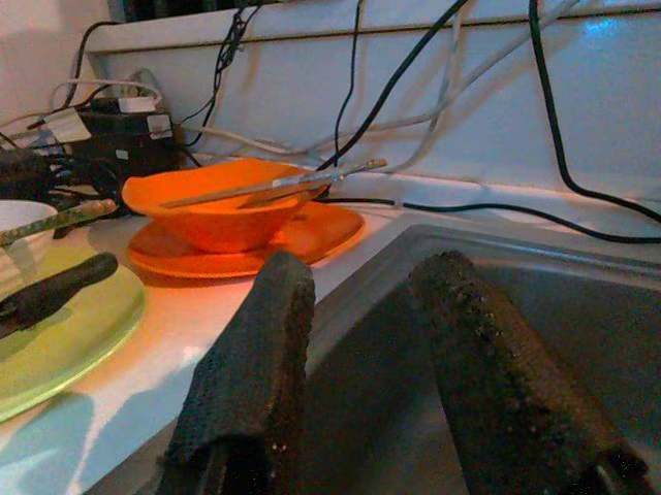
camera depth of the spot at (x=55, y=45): 67.3 cm
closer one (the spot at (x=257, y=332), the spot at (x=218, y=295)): the spot at (x=257, y=332)
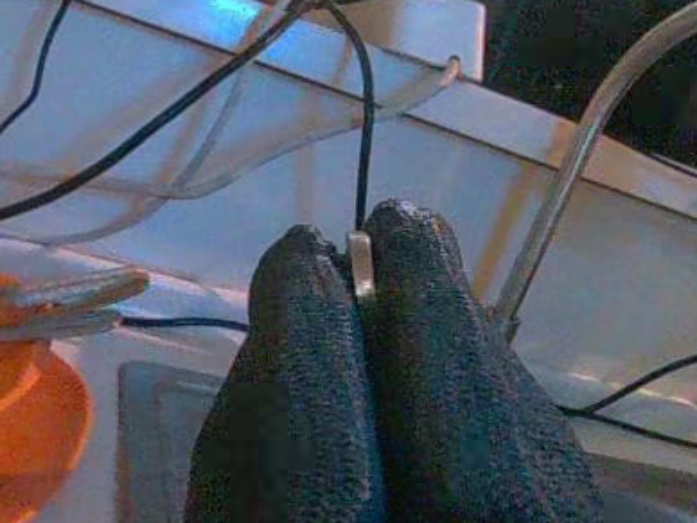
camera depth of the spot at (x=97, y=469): 33.5 cm
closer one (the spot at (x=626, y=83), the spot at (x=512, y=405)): the spot at (x=512, y=405)
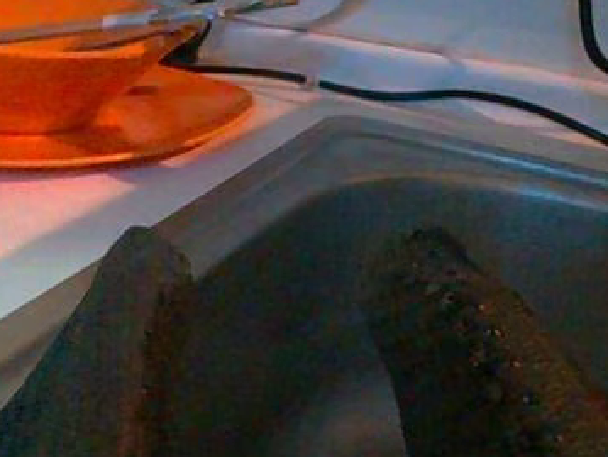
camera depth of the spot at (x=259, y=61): 50.1 cm
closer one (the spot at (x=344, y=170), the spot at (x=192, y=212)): the spot at (x=192, y=212)
